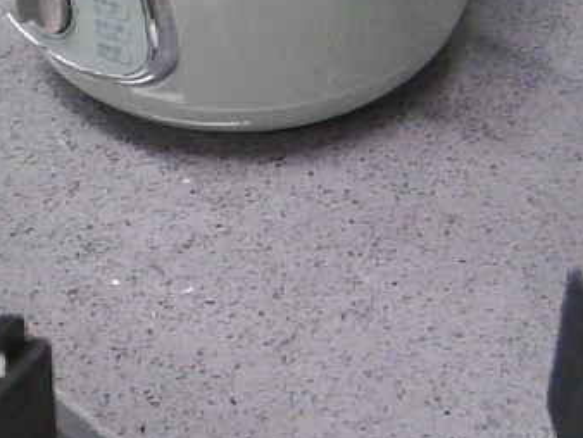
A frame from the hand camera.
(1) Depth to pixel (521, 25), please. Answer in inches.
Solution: 19.0 in
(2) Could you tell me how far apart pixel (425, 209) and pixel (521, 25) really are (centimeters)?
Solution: 15.5 cm
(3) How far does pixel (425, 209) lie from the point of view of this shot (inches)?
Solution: 15.5 in
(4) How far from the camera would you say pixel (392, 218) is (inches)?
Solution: 15.4 in
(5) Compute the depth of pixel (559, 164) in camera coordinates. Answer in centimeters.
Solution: 41.2 cm
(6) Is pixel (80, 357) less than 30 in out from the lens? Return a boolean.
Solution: true
